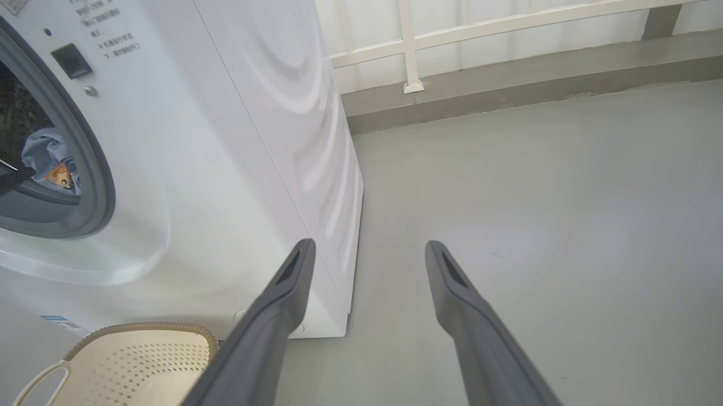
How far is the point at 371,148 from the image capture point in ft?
2.804

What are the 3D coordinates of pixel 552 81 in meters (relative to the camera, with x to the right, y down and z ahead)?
(0.565, -0.358, 0.795)

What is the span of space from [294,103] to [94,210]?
0.255 meters

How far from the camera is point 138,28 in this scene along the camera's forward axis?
6.32 inches

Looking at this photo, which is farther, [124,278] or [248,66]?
[124,278]

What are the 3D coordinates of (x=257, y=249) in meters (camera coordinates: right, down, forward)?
(-0.109, 0.049, 0.290)

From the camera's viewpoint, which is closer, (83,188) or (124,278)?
(83,188)

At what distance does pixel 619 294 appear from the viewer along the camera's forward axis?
1.281ft

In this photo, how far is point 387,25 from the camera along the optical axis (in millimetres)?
853

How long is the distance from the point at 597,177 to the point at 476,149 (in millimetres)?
265

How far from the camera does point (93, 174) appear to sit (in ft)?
0.858

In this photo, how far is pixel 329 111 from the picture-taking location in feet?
1.590

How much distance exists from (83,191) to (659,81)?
1.294 meters

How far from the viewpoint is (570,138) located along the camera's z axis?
668 mm

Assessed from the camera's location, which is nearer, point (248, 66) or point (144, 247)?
point (248, 66)

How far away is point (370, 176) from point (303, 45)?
407mm

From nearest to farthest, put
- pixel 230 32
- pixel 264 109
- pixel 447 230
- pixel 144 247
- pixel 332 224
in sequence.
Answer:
pixel 230 32 < pixel 264 109 < pixel 144 247 < pixel 332 224 < pixel 447 230

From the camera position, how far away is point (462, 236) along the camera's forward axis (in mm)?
539

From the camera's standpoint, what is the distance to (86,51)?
16.9cm

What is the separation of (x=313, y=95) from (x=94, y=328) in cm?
58.6

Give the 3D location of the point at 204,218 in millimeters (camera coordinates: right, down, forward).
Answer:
(-151, 15, 265)

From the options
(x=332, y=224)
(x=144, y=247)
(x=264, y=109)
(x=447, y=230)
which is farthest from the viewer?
(x=447, y=230)

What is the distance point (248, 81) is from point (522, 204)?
0.543 meters
